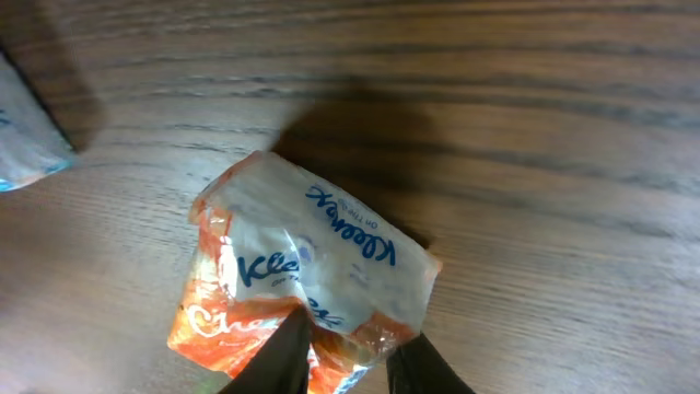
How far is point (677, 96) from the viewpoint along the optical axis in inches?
2.16

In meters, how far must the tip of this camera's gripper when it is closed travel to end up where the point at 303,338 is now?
0.019

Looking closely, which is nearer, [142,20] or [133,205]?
[142,20]

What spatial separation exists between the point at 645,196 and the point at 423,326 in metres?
0.064

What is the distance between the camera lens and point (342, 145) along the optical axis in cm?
8.0

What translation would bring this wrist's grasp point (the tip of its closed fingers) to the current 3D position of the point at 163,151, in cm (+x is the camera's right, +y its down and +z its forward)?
(-5.2, -4.7, 0.6)

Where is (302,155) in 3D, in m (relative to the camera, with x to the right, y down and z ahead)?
(-0.011, -0.009, 0.085)

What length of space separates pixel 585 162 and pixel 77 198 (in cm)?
15.8

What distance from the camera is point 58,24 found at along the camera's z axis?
0.291 ft

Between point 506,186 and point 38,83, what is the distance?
0.130 metres

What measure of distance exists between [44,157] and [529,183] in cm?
13.0

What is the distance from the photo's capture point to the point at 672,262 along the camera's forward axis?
0.069 meters

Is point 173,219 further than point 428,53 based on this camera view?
Yes

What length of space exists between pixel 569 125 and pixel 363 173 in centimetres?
4.1

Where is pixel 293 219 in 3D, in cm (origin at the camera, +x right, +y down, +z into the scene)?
(-1.2, 0.5, 7.7)

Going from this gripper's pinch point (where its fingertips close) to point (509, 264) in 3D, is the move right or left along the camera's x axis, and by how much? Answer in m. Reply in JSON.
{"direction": "right", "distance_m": 0.038}

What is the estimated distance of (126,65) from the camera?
0.088 meters

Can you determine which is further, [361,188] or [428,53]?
[361,188]

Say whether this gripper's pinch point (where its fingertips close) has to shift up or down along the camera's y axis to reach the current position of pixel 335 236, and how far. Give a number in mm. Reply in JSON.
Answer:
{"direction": "up", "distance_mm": 26}

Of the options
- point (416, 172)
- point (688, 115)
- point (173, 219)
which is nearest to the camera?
point (688, 115)

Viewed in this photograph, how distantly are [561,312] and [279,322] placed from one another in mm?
68

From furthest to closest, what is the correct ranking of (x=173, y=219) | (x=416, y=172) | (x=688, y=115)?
(x=173, y=219) → (x=416, y=172) → (x=688, y=115)

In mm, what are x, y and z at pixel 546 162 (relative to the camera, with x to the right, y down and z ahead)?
(38, -6, 67)

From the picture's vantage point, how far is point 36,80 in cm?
10.2

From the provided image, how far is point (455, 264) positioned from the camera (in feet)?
0.287

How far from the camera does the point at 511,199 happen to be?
0.073 meters

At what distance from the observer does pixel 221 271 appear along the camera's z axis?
8.3 cm
